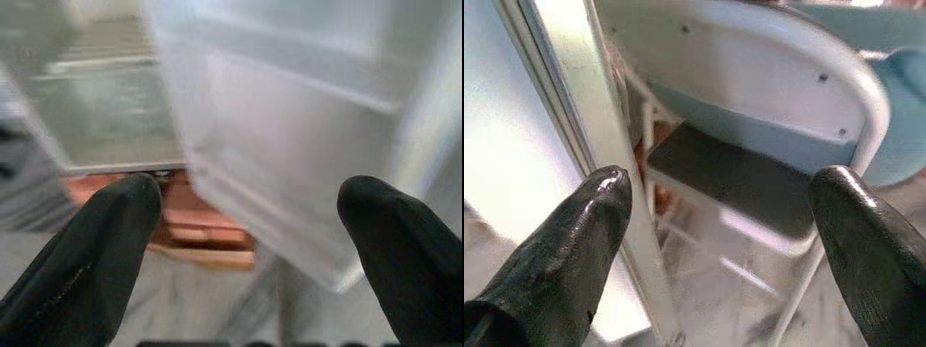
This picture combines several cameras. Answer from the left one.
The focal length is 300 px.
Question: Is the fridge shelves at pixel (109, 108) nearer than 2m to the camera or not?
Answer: Yes

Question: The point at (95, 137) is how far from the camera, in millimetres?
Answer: The camera is 850mm from the point at (95, 137).

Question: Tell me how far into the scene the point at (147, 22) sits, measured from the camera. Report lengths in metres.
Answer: 0.369m.

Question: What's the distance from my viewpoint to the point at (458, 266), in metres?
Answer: I'd estimate 0.058m.

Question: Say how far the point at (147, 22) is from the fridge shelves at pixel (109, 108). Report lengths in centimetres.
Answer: Approximately 47.2cm.

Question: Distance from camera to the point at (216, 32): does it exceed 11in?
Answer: Yes

